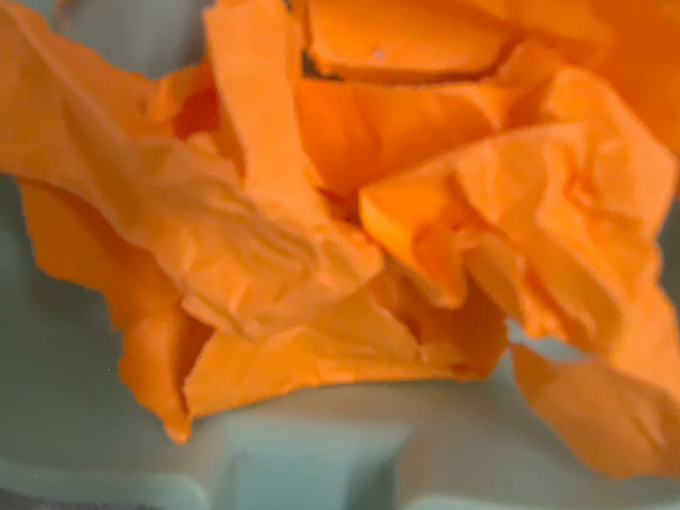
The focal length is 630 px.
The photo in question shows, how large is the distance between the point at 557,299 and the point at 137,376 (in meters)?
0.06

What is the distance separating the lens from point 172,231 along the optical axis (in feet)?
0.23

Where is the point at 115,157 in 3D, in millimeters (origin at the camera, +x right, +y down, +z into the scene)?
(-26, -10, 70)

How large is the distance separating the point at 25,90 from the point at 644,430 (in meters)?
0.08

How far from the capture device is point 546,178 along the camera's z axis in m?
0.07

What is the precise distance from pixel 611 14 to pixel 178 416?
0.07 metres

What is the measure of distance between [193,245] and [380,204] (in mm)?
22

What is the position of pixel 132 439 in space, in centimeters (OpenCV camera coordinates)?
(-2.9, 2.4, 9.0)

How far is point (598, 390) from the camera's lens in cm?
7.2

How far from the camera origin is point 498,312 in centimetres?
8.0

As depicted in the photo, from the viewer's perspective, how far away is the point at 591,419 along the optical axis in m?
0.07

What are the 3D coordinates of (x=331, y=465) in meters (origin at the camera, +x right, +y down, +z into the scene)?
(-0.002, 0.027, 0.090)

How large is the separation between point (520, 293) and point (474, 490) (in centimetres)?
2.7

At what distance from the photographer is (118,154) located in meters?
0.07

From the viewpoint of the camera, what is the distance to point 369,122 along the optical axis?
0.07 m

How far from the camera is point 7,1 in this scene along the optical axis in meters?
0.07

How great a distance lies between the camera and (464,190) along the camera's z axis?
2.66 inches

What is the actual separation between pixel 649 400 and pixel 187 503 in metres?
0.06
